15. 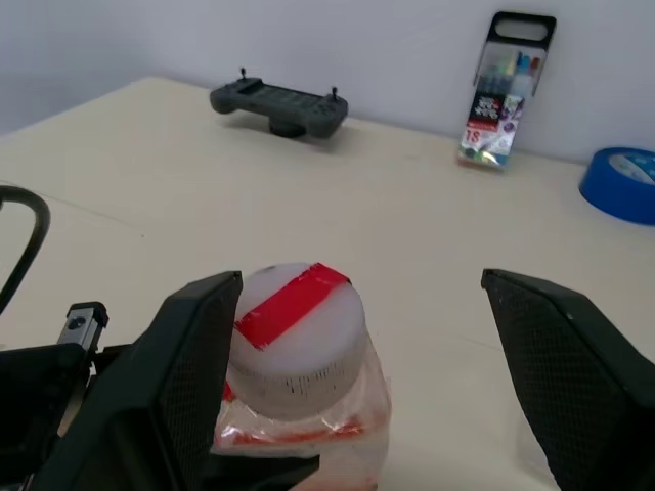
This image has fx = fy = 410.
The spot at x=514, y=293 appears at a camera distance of nine centimetres.
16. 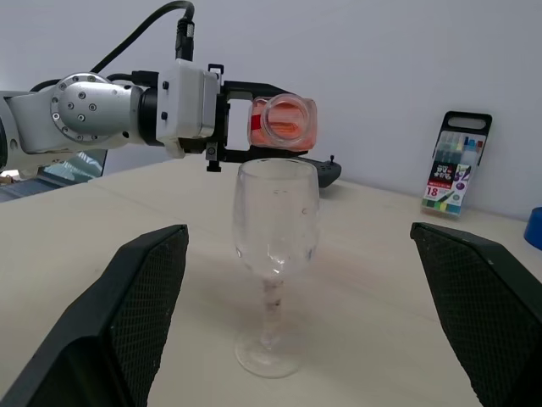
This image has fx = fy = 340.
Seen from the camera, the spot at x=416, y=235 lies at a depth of ten centimetres.
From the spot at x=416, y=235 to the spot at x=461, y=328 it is three centimetres.
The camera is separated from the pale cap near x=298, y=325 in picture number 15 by ten centimetres.
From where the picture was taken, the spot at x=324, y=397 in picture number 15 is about ten centimetres away.
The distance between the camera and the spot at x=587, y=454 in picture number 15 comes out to six centimetres.
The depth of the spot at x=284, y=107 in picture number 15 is fifty-seven centimetres.
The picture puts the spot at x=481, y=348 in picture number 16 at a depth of seven centimetres.
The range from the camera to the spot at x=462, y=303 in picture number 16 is eight centimetres.
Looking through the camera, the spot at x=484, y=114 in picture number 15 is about fifty-four centimetres away.
